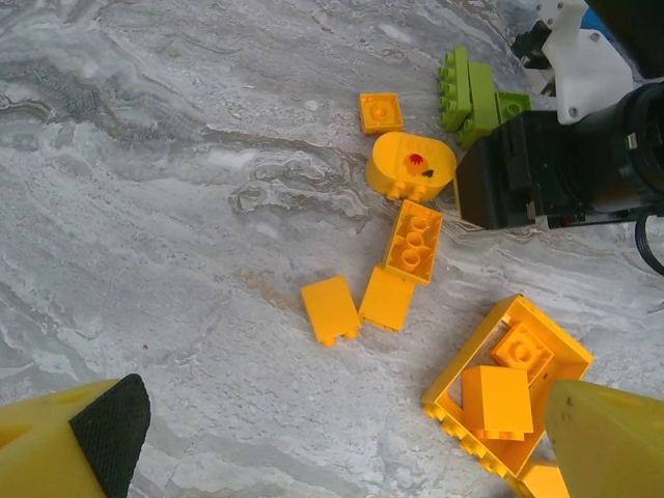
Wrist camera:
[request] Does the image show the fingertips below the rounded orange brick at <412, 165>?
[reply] Yes.
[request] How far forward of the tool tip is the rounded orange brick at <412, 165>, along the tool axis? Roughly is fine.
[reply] ~9 inches.
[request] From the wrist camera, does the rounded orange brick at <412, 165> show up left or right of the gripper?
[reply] Right.
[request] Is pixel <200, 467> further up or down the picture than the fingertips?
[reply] Down.
